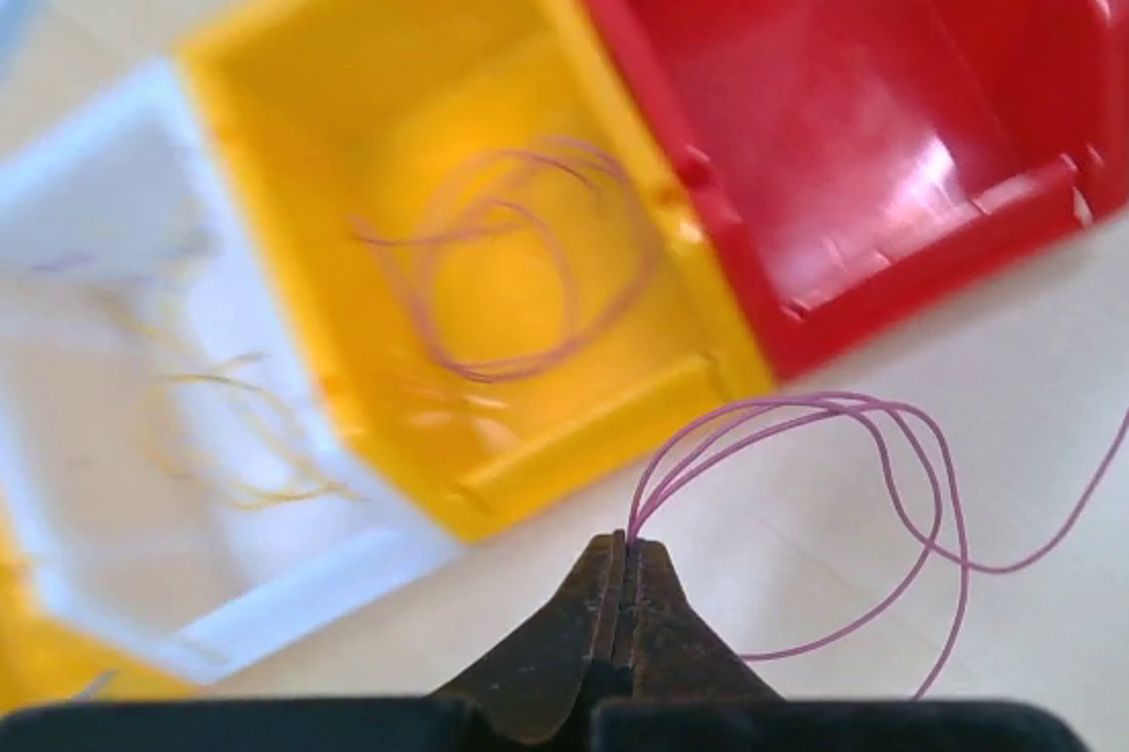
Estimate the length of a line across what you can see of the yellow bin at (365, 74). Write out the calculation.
Actual span: about 12.2 cm
Edge pixels: (285, 308), (644, 128)
Span in pixels = sqrt((644 - 285)^2 + (308 - 128)^2) = 402 px
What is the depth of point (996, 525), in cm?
28.2
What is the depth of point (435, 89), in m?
0.302
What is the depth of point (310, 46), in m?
0.258
